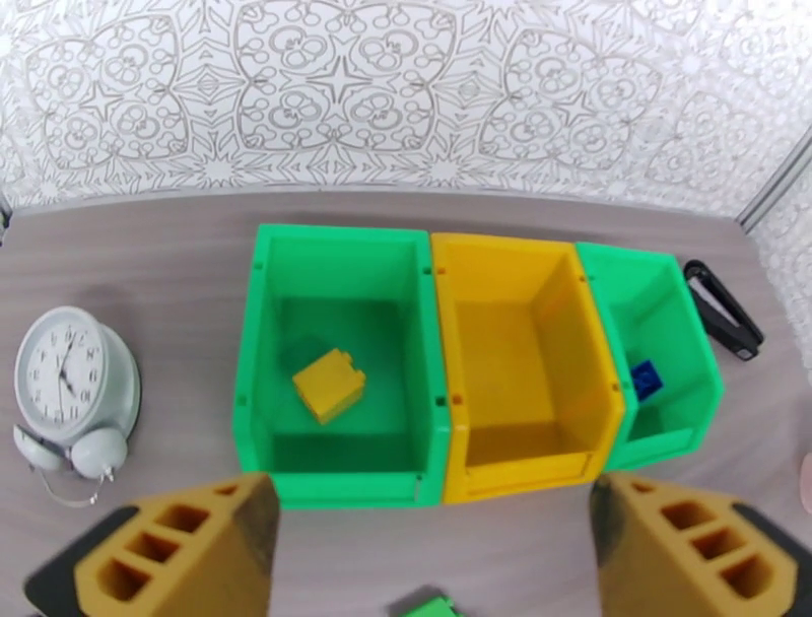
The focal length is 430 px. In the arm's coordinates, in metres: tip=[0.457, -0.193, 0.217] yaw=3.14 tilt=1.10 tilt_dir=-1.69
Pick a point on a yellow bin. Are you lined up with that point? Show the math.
Yellow bin: at (518, 356)
Going straight down, the gripper lands at: (360, 532)
Offset right in the picture ≈ 0.123 m
Offset up in the picture ≈ 0.145 m
Picture right, in the arm's axes = (cos(yaw), sin(yaw)) = (cos(3.14), sin(3.14)) = (-1.000, 0.002)
Picture up, in the arm's axes = (-sin(yaw), cos(yaw)) = (-0.002, -1.000)
Move = offset right · picture right + offset up · picture up = 0.123 · (-1.000, 0.002) + 0.145 · (-0.002, -1.000) = (-0.123, -0.145) m
Target = tip + move = (0.457, -0.193) + (-0.123, -0.145) = (0.334, -0.338) m
Length of the move = √((-0.123)² + (-0.145)²) = 0.190 m
Lined up (within 0.02 m)? 0.190 ≥ 0.02, so no
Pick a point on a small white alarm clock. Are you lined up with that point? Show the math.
Small white alarm clock: at (74, 378)
Going straight down, the gripper lands at: (360, 532)
Offset right in the picture ≈ -0.218 m
Offset up in the picture ≈ 0.061 m
Picture right, in the arm's axes = (cos(yaw), sin(yaw)) = (cos(3.14), sin(3.14)) = (-1.000, 0.002)
Picture up, in the arm's axes = (-sin(yaw), cos(yaw)) = (-0.002, -1.000)
Move = offset right · picture right + offset up · picture up = -0.218 · (-1.000, 0.002) + 0.061 · (-0.002, -1.000) = (0.218, -0.061) m
Target = tip + move = (0.457, -0.193) + (0.218, -0.061) = (0.675, -0.254) m
Length of the move = √(0.218² + (-0.061)²) = 0.226 m
Lined up (within 0.02 m)? 0.226 ≥ 0.02, so no
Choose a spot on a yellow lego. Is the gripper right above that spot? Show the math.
Yellow lego: at (329, 385)
Going straight down, the gripper lands at: (360, 532)
Offset right in the picture ≈ -0.028 m
Offset up in the picture ≈ 0.094 m
Picture right, in the arm's axes = (cos(yaw), sin(yaw)) = (cos(3.14), sin(3.14)) = (-1.000, 0.002)
Picture up, in the arm's axes = (-sin(yaw), cos(yaw)) = (-0.002, -1.000)
Move = offset right · picture right + offset up · picture up = -0.028 · (-1.000, 0.002) + 0.094 · (-0.002, -1.000) = (0.028, -0.094) m
Target = tip + move = (0.457, -0.193) + (0.028, -0.094) = (0.485, -0.287) m
Length of the move = √(0.028² + (-0.094)²) = 0.098 m
Lined up (within 0.02 m)? 0.098 ≥ 0.02, so no
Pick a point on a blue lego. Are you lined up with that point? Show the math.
Blue lego: at (648, 379)
Going straight down, the gripper lands at: (360, 532)
Offset right in the picture ≈ 0.243 m
Offset up in the picture ≈ 0.119 m
Picture right, in the arm's axes = (cos(yaw), sin(yaw)) = (cos(3.14), sin(3.14)) = (-1.000, 0.002)
Picture up, in the arm's axes = (-sin(yaw), cos(yaw)) = (-0.002, -1.000)
Move = offset right · picture right + offset up · picture up = 0.243 · (-1.000, 0.002) + 0.119 · (-0.002, -1.000) = (-0.243, -0.119) m
Target = tip + move = (0.457, -0.193) + (-0.243, -0.119) = (0.214, -0.312) m
Length of the move = √((-0.243)² + (-0.119)²) = 0.271 m
Lined up (within 0.02 m)? 0.271 ≥ 0.02, so no
